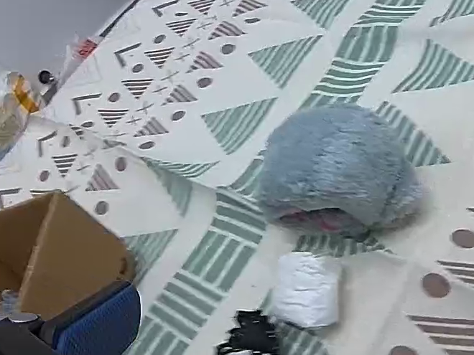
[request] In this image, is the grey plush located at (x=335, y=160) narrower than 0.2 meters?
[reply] Yep.
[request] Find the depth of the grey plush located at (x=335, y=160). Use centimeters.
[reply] 29.8
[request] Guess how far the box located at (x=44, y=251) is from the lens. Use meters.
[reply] 0.325
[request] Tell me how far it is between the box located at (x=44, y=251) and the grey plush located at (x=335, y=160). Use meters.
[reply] 0.204
